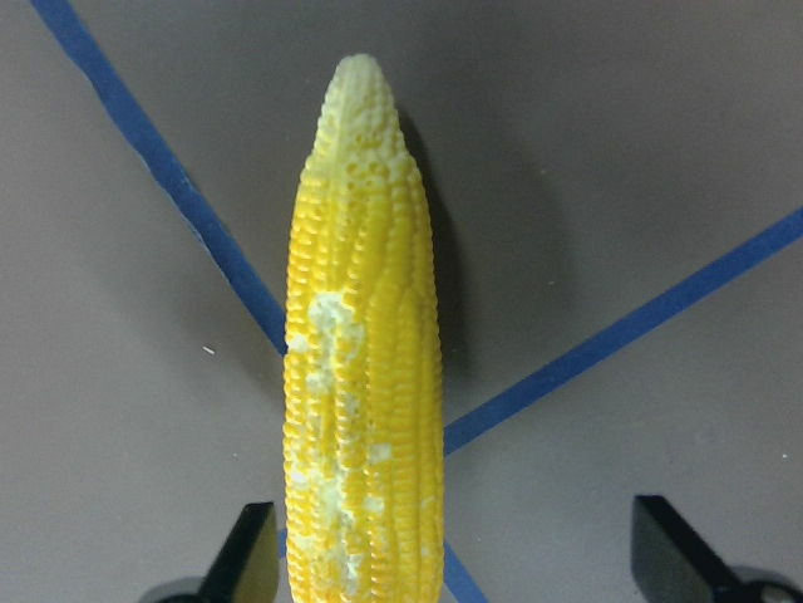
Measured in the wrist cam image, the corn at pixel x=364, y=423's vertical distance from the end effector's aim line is 24 millimetres up.
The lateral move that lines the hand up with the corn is 24 millimetres left.
